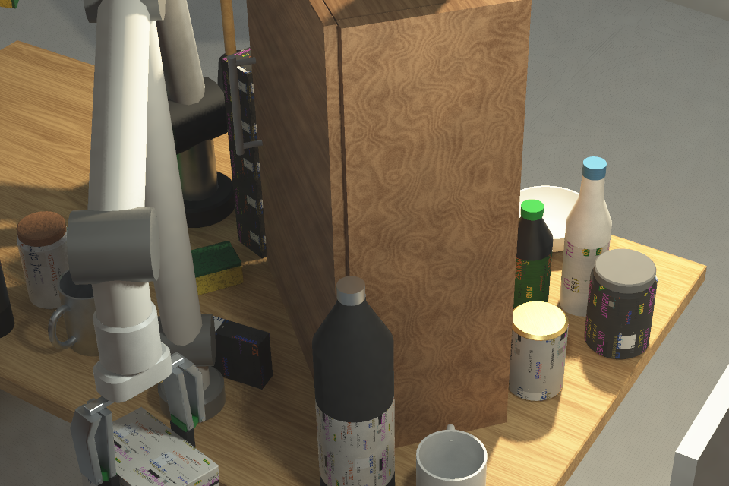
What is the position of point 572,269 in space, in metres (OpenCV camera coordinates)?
(0.278, 0.035, 1.780)

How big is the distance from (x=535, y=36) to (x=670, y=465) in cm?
188.6

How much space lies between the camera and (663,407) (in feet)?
9.486

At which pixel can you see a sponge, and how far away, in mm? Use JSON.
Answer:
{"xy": [216, 267], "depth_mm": 1860}

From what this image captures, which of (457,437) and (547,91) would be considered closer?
(457,437)

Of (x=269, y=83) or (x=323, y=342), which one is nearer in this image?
(x=323, y=342)

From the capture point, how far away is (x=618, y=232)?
3.406 meters

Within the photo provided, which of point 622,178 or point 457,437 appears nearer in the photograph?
point 457,437

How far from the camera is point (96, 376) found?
1.191 metres

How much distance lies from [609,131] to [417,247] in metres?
2.450

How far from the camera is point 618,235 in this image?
11.148 ft

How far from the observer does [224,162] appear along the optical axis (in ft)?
7.042

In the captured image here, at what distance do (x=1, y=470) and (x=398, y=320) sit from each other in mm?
1553

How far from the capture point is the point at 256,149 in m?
1.829

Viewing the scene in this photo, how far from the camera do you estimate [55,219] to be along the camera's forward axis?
181.2cm

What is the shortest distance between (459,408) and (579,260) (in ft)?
0.937

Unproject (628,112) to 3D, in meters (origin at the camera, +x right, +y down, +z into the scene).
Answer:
(0.769, -0.380, 3.875)

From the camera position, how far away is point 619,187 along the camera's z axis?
11.705 feet
